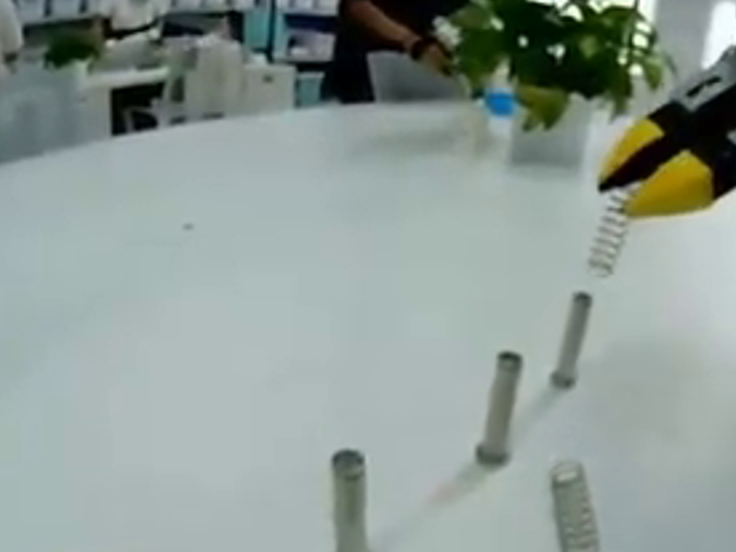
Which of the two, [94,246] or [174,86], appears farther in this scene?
[174,86]

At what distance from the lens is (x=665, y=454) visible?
0.26m

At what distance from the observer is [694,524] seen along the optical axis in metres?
0.21

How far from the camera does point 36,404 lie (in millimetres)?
285

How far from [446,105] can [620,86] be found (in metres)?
0.74

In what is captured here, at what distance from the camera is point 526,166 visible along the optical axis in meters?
0.89

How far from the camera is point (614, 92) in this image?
0.85 m

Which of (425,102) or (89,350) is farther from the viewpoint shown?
(425,102)

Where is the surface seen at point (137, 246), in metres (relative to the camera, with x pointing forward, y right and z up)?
(0.503, -0.219, 0.030)

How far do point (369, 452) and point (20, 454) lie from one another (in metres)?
0.19

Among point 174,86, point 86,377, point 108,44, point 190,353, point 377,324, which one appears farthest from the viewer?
point 108,44

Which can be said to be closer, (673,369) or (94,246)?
(673,369)

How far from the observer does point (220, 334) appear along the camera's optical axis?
0.36 metres

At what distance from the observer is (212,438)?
27.1 cm

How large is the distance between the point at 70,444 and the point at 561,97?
2.749ft

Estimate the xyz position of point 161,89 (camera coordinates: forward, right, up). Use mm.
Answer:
(2698, -1101, 960)

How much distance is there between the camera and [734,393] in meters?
0.30

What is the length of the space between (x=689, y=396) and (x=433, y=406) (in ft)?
0.54

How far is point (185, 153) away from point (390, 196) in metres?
0.39

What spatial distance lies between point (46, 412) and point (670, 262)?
554mm

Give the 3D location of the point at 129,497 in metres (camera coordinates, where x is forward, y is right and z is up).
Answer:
(0.230, -0.114, -0.097)

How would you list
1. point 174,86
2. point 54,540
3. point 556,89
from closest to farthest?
point 54,540
point 556,89
point 174,86

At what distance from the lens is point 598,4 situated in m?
0.84
